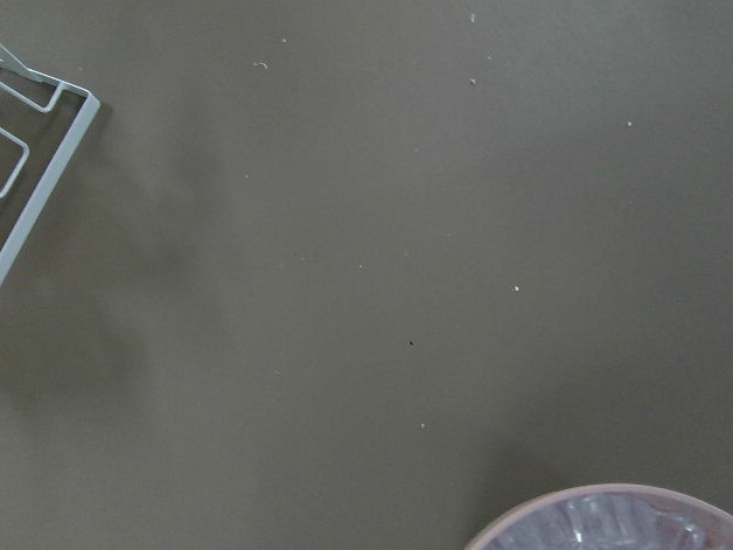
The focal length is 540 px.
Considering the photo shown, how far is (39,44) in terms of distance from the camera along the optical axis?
427 millimetres

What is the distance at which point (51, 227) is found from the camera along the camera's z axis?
0.392 metres

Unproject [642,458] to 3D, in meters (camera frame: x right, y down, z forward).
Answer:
(0.175, 0.116, 0.344)

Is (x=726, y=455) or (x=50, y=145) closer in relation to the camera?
(x=726, y=455)

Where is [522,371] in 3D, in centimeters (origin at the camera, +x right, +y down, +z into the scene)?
(10.3, 6.4, 35.8)

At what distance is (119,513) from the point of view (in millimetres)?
345

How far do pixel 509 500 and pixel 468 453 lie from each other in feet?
0.122

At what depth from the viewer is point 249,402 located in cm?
35.9

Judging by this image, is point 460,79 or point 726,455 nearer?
point 726,455

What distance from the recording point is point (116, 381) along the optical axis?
14.37 inches

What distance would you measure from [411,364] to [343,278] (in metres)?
0.075

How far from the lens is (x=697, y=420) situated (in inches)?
13.68

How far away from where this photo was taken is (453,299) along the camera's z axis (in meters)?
0.371

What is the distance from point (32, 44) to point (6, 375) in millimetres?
258

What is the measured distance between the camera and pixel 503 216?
1.258 ft

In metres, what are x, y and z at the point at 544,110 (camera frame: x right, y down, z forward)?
(0.131, -0.121, 0.401)

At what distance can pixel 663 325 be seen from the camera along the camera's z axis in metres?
0.362

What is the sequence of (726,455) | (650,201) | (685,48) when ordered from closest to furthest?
(726,455) < (650,201) < (685,48)

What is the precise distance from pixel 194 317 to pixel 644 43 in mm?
389

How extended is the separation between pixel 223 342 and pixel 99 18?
282 mm

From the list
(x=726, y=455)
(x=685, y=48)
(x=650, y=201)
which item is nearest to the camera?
(x=726, y=455)

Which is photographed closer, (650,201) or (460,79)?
(650,201)

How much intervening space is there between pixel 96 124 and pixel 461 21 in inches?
11.40
